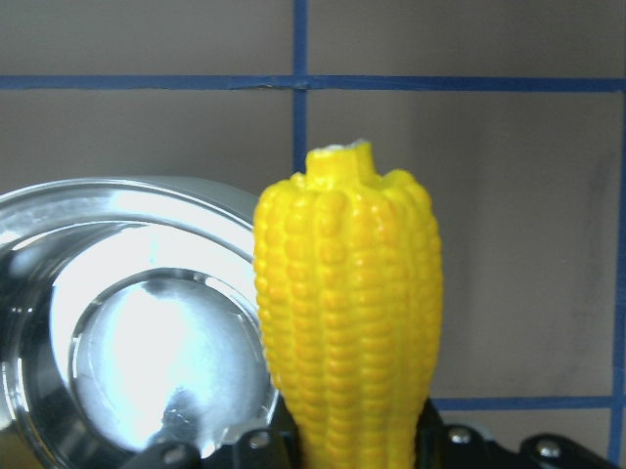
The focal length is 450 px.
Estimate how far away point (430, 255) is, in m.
0.11
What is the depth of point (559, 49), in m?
0.33
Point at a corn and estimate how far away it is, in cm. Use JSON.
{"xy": [348, 280], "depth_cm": 10.5}
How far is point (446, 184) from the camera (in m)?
0.33
